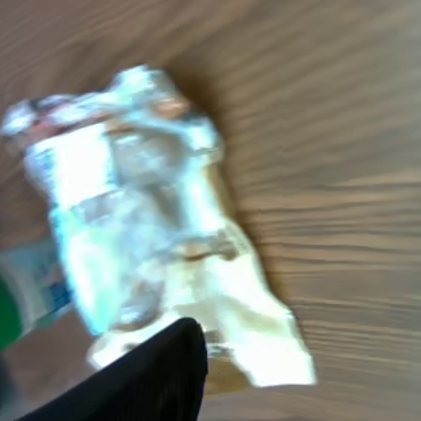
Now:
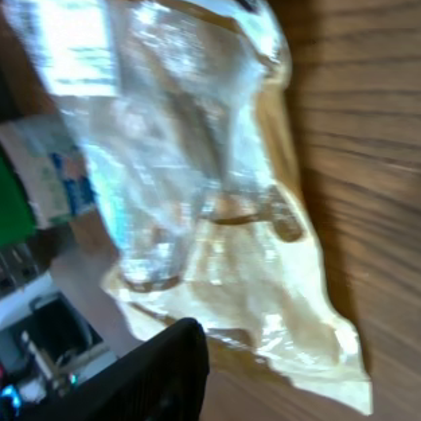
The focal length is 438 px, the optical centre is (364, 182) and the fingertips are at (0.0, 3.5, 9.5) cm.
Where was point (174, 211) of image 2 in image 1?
[151, 265]
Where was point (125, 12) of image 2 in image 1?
[114, 142]
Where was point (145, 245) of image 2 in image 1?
[131, 298]
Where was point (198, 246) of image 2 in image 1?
[176, 279]
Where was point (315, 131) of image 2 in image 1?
[242, 185]
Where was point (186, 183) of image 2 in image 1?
[160, 240]
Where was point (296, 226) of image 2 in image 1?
[238, 248]
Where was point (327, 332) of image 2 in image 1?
[271, 316]
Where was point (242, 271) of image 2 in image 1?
[207, 290]
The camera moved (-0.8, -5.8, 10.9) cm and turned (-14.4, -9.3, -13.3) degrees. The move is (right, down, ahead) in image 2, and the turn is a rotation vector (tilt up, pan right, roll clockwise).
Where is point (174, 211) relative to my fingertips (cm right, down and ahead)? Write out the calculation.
Match in image 1: (151, 265)
Lens distortion: small
With the camera's turn undone = (151, 265) rotated by (14.4, 9.3, 13.3) degrees = (233, 113)
Shift in y = 113 − 211 = -98 px
Pixels from centre = 113 − 182 = -69 px
Depth = (focal length × move down − pixels from centre × move ahead) / shift = (438 × (-5.8) − (-69) × 10.9) / (-98) = (-2540.4 − (-752.1)) / (-98) = -1788.3 / (-98) = 18.2 cm
Right of the camera = (x − centre x) × depth / focal length = (174 − 364) × 18.2 / 438 = -7.9 cm
Down from the camera = (y − centre y) × depth / focal length = (211 − 182) × 18.2 / 438 = 1.2 cm
From the fingertips = (right, down, depth) − fingertips = (-7.9, 1.2, 18.2) − (0.0, 3.5, 9.5) = (-7.9, -2.3, 8.7) cm
Between the fingers? no
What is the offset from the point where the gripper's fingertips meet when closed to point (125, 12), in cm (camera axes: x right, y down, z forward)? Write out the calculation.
Match in image 1: (114, 142)
Lens distortion: small
With the camera's turn undone = (114, 142) rotated by (14.4, 9.3, 13.3) degrees = (215, -16)
Shift in x = 215 − 125 = 90 px
Pixels from centre = 215 − 364 = -149 px
Depth = (focal length × move right − pixels from centre × move ahead) / shift = (438 × (-0.8) − (-149) × 10.9) / 90 = (-350.4 − (-1624.1)) / 90 = 1273.7 / 90 = 14.2 cm
Right of the camera = (x − centre x) × depth / focal length = (125 − 364) × 14.2 / 438 = -7.7 cm
Down from the camera = (y − centre y) × depth / focal length = (12 − 182) × 14.2 / 438 = -5.5 cm
From the fingertips = (right, down, depth) − fingertips = (-7.7, -5.5, 14.2) − (0.0, 3.5, 9.5) = (-7.7, -9.0, 4.7) cm
Between the fingers? no
